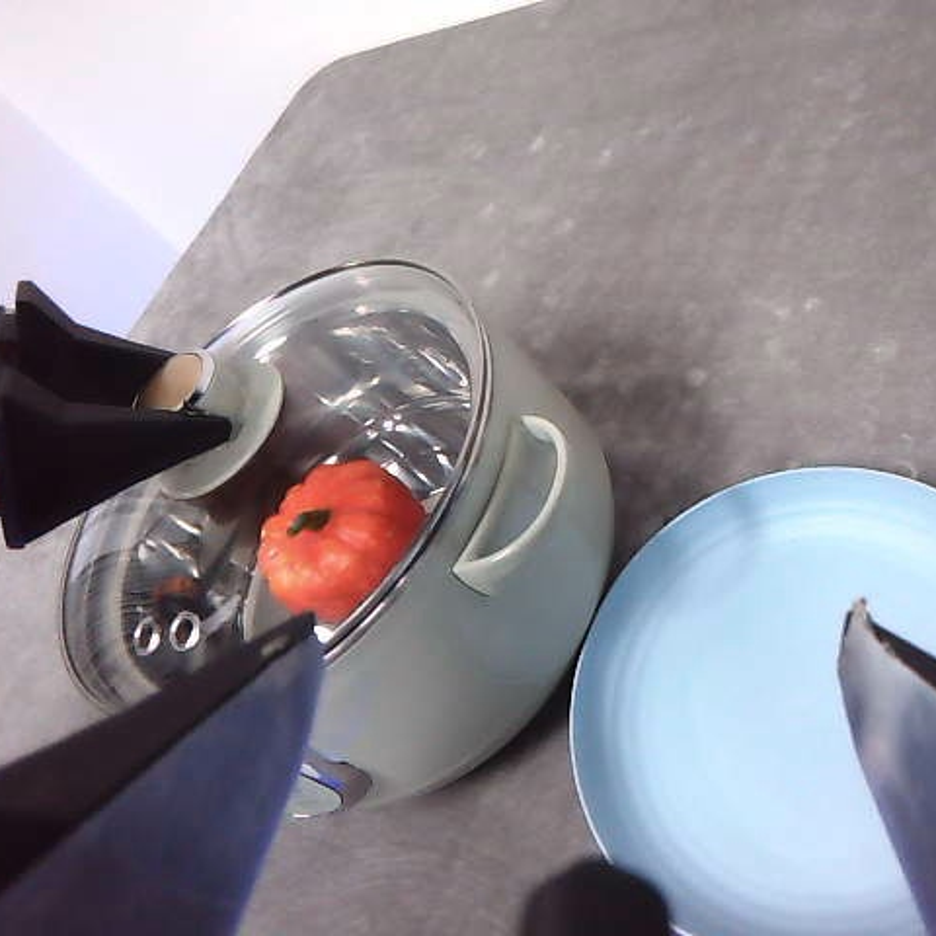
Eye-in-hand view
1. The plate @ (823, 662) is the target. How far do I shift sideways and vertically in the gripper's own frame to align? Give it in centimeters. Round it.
10 cm to the right and 14 cm down
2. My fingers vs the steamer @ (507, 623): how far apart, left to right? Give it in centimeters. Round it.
3 cm to the left
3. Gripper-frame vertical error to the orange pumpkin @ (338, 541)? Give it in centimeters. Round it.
11 cm down
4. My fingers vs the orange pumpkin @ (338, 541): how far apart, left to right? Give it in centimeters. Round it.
11 cm to the left
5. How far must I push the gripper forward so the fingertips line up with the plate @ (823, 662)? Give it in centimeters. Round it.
20 cm
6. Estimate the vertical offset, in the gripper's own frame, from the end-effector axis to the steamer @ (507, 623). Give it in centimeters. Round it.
12 cm down
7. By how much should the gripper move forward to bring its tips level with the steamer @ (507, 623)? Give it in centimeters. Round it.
20 cm
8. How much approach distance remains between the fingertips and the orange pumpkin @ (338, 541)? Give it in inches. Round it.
10 in
